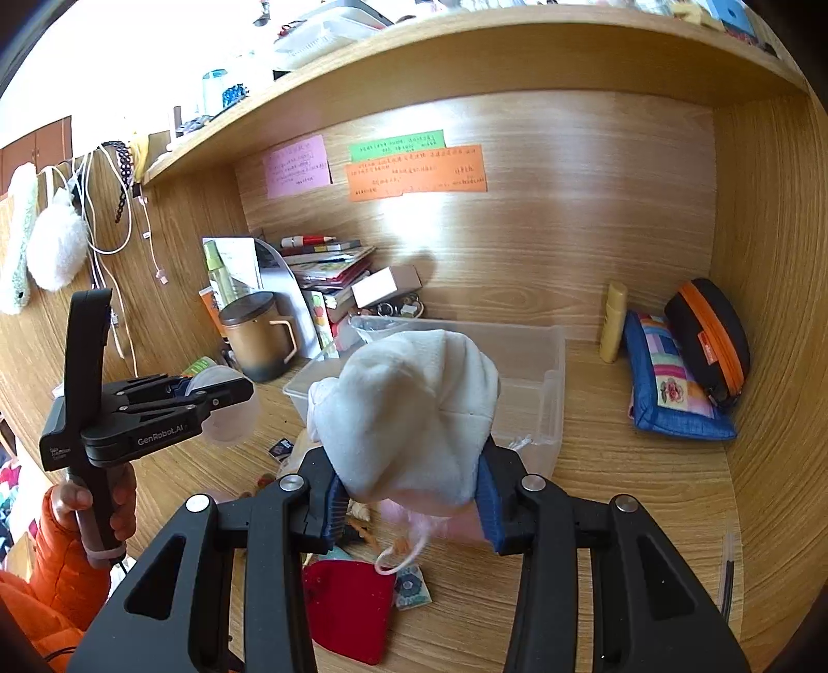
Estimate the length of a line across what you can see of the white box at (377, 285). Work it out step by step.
Actual size ≈ 9.5 cm
Edges: (354, 294), (416, 273)
Apparent size = √((416 − 354)² + (294 − 273)²) = 65 px
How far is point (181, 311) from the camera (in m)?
0.452
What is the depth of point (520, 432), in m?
0.302
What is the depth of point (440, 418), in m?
0.097
